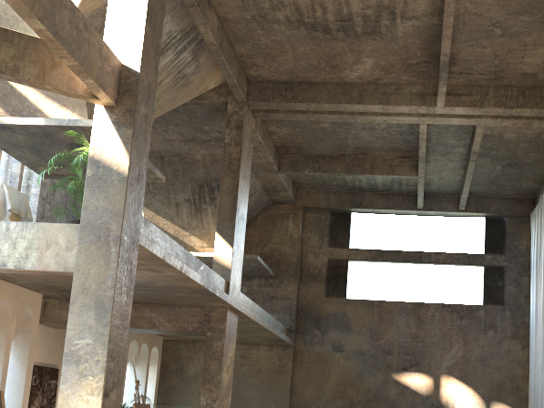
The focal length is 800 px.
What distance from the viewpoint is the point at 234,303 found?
59.8 feet

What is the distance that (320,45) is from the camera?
17.5 meters

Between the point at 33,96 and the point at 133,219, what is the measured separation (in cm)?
431

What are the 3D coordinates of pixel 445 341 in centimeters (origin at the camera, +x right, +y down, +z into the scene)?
(584, 465, 2640)

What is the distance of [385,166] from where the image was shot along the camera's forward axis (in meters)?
24.2

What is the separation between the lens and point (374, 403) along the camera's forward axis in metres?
26.2

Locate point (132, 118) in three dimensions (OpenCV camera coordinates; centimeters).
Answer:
(-196, -120, 1175)

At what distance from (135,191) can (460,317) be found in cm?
1739

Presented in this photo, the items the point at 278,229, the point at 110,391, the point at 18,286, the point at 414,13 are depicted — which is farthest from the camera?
the point at 278,229

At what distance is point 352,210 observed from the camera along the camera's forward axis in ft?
92.4

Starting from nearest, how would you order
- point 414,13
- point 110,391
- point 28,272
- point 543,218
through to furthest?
point 110,391 < point 28,272 < point 414,13 < point 543,218

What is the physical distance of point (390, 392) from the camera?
26.3m

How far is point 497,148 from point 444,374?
8137 millimetres

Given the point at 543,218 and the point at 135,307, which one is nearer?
the point at 135,307

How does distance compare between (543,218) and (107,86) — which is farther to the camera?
(543,218)

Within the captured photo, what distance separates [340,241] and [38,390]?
12.3 metres

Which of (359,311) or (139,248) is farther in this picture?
(359,311)

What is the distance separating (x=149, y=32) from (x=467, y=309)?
1764 cm

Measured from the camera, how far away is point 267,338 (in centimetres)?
2480

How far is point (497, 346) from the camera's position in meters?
26.1

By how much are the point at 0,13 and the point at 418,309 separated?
56.3ft

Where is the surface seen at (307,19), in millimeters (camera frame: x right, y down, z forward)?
(736, -3700, 16480)

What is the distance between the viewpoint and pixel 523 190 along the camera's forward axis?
85.9 ft
